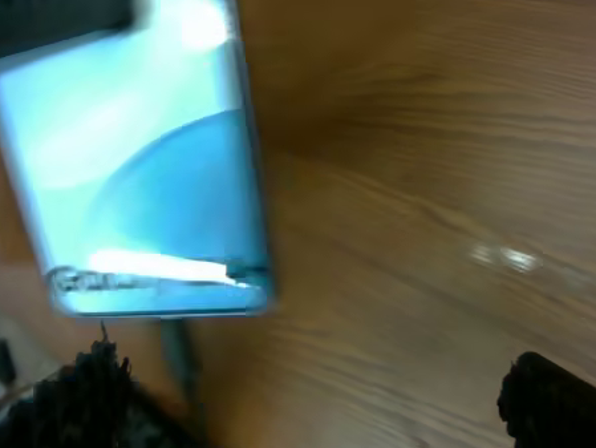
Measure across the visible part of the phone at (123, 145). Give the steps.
Physical span ≈ 8.3 cm
Endpoints: (107, 32), (149, 315)
Span in the image = sqrt((149 - 107)^2 + (315 - 32)^2) = 286 px
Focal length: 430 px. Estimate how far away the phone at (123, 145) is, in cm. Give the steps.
Distance = focal length * physical span / span in the image = 430 * 8.3 / 286 = 12.5 cm
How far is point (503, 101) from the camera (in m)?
0.389
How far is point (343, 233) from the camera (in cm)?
45.3
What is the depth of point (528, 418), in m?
0.089
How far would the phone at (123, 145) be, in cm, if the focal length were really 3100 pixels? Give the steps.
Distance = focal length * physical span / span in the image = 3100 * 8.3 / 286 = 90.0 cm
